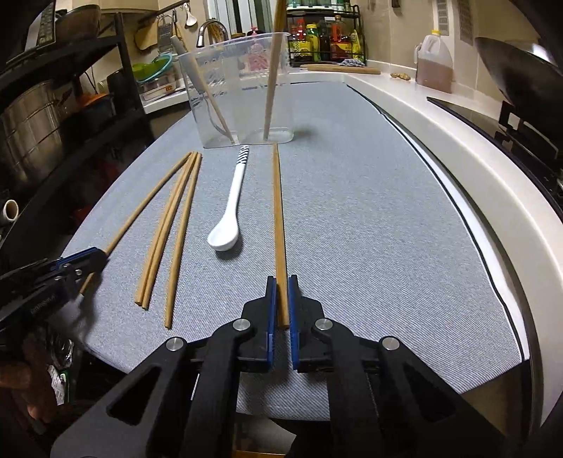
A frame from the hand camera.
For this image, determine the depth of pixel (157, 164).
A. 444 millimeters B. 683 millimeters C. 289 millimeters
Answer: C
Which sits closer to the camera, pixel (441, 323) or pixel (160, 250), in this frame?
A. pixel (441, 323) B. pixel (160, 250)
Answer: A
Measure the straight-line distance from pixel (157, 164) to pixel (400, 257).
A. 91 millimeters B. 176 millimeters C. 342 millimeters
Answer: C
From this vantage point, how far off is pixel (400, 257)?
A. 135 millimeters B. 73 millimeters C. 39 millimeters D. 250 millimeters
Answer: A
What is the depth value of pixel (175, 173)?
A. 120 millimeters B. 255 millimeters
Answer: B
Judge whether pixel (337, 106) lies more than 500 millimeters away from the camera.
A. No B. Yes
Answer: A
